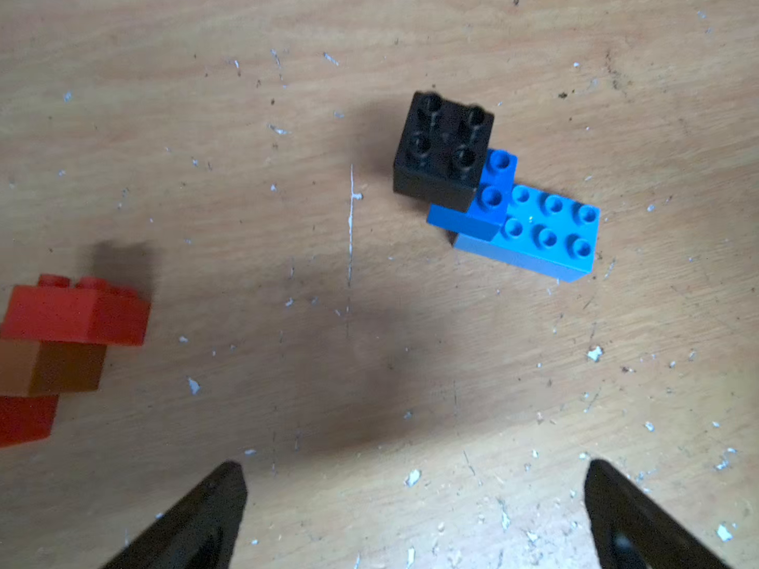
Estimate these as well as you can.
Q1. Is it an upward or downward move in the gripper's image to point at the black brick near (x=445, y=147)?
Options: up | down
A1. up

Q2. Is it an upward or downward move in the gripper's image to point at the longer light blue brick near (x=549, y=235)?
Options: up | down
A2. up

Q3. What planar nudge makes the fingers point straight at the orange-brown brick near (x=19, y=365)?
Options: 5.6 inches left; 0.2 inches up | 5.6 inches right; 0.2 inches up
A3. 5.6 inches left; 0.2 inches up

